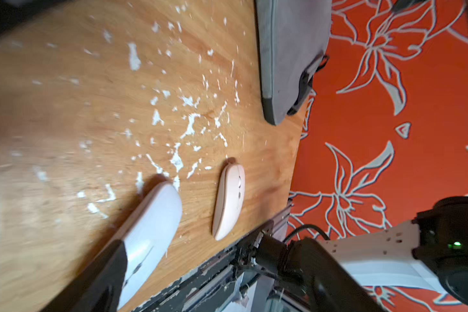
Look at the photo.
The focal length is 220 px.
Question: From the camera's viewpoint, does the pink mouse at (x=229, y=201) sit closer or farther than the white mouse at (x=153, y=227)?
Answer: farther

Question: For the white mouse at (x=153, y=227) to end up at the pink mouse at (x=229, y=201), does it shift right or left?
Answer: right

